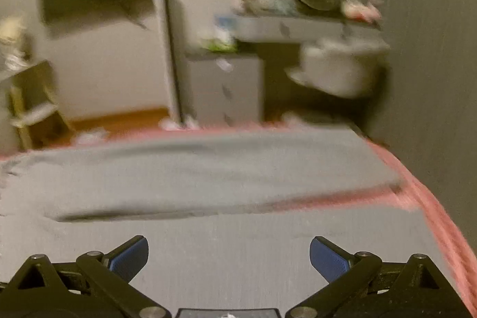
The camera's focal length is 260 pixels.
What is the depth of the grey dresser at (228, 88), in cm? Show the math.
Actual span ≈ 40.3 cm
Endpoints: (190, 88), (262, 89)
Apparent span = sqrt((262 - 190)^2 + (89 - 88)^2) = 72 px
Depth = focal length * actual span / apparent span = 260 * 40.3 / 72 = 145.5 cm
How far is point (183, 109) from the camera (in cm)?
167.4
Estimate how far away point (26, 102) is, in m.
1.71
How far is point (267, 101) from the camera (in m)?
1.44
